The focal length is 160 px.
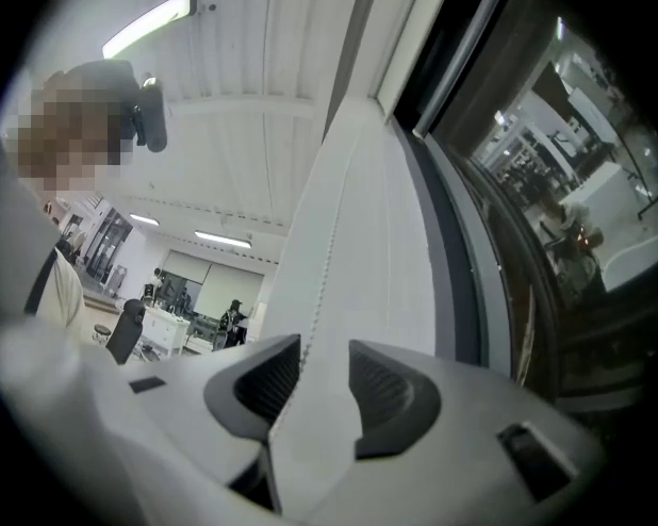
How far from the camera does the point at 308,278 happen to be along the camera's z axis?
0.179 metres

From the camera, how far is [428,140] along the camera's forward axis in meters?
0.323

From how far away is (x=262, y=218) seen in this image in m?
2.393

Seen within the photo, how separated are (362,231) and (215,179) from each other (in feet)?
7.868

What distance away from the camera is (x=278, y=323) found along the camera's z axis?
6.06 inches

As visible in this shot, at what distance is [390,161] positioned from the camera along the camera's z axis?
1.101 feet

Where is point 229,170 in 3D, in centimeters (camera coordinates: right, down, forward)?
(-119.9, -110.4, 158.8)

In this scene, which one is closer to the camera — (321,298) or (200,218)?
(321,298)

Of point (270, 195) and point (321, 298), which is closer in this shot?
point (321, 298)

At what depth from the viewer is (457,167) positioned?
0.818 ft

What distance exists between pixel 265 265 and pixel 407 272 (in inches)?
161.67

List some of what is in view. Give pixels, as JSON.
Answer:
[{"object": "bead chain", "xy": [318, 307]}]

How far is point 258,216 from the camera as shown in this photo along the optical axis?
7.717ft

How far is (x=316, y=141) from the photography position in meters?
1.066

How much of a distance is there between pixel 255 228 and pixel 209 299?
2.429 m

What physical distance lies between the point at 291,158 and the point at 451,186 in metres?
1.585

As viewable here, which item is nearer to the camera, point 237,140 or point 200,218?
point 237,140

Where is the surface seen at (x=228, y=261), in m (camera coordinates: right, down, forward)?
(-2.592, -0.031, 3.751)
